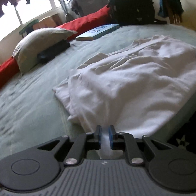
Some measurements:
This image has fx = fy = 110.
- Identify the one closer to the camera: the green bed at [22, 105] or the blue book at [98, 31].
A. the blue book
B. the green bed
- B
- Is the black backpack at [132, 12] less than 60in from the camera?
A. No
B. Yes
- B
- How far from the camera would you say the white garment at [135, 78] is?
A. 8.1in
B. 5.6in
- A
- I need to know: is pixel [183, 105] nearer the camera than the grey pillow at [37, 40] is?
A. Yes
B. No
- A
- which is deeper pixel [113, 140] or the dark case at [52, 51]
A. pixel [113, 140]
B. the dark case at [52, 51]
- B
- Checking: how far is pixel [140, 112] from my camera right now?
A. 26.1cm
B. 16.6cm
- B
